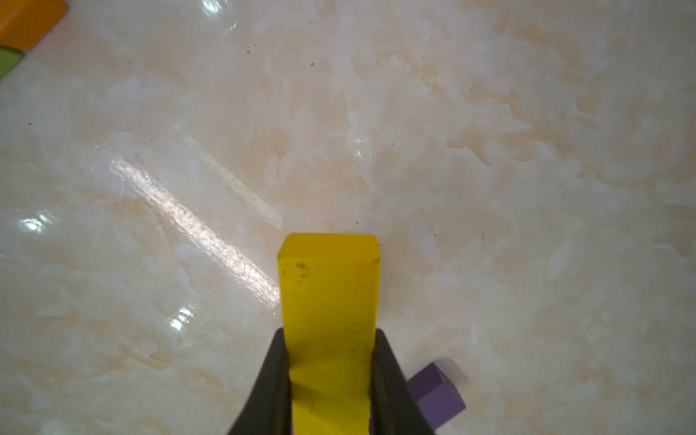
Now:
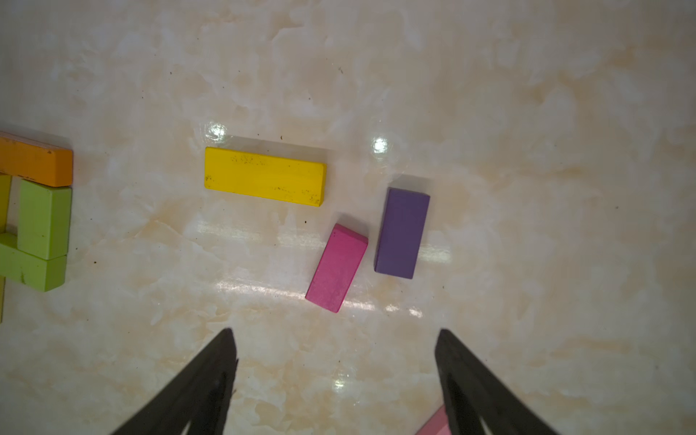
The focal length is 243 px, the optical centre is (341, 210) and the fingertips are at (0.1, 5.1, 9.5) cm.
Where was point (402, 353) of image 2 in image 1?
out of view
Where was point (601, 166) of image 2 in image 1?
out of view
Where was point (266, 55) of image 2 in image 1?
[433, 157]
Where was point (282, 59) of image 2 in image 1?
[443, 175]
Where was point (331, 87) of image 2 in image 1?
[462, 244]
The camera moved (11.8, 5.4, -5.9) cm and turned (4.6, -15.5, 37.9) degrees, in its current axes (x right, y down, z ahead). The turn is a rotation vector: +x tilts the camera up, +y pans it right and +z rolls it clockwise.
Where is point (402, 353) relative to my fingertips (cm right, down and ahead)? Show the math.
Same point in image 1: out of view, so can't triangulate
Depth by eye ≈ 21.2 cm
Right of the camera ≈ 5.3 cm
Down from the camera ≈ 11.6 cm
From the fingertips = (right, down, depth) - fingertips = (5.3, 11.6, 21.2) - (0.1, 5.1, 9.5) = (5.2, 6.5, 11.7) cm
If I closed now, would that point be between the fingertips? no
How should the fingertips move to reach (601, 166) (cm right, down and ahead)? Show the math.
Same point in image 1: out of view, so can't triangulate
Depth by eye ≈ 17.7 cm
Right of the camera ≈ 19.1 cm
Down from the camera ≈ -2.9 cm
From the fingertips = (right, down, depth) - fingertips = (19.1, -2.9, 17.7) - (0.1, 5.1, 9.5) = (19.0, -8.0, 8.2) cm
If I closed now, would that point be between the fingertips? no
